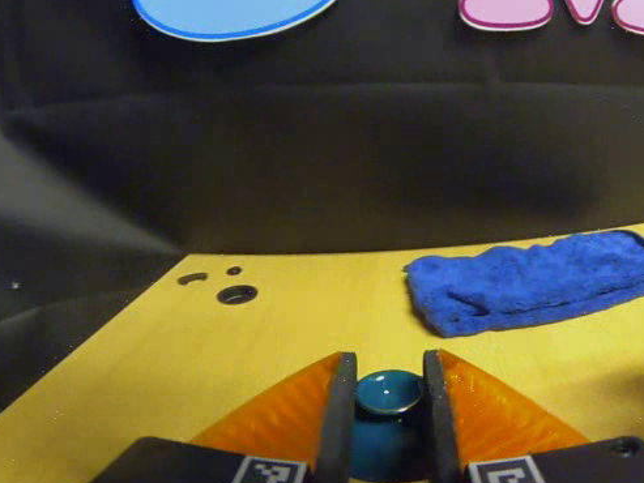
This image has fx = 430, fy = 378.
lens-to-point (200, 278) distance (metres):
0.613
point (119, 1) observed depth (metres):
0.395
point (358, 225) distance from lens (metres):
0.585
